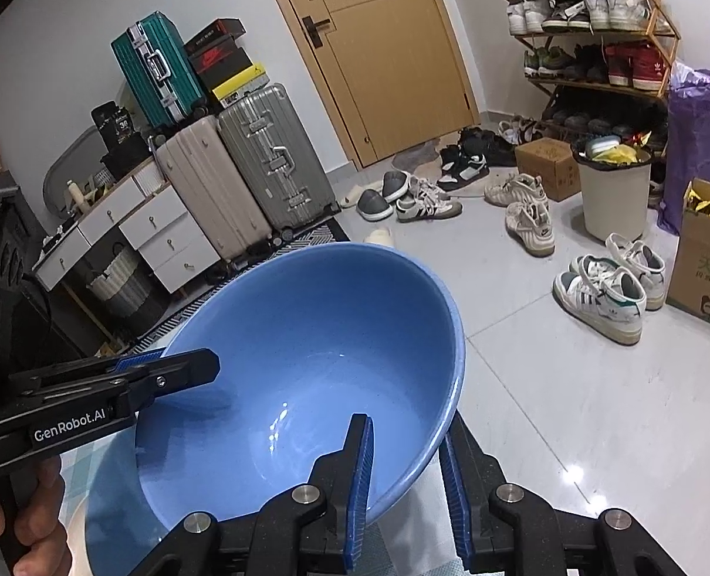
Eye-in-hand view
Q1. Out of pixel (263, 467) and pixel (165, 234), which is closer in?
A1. The nearer to the camera, of pixel (263, 467) and pixel (165, 234), is pixel (263, 467).

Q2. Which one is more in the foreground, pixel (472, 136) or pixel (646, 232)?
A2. Of pixel (646, 232) and pixel (472, 136), the one nearer the lens is pixel (646, 232).

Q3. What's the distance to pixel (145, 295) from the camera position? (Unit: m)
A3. The picture puts pixel (145, 295) at a depth of 1.93 metres.

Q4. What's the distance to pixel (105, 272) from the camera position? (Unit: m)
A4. Measured from the camera, pixel (105, 272) is 1.71 metres away.

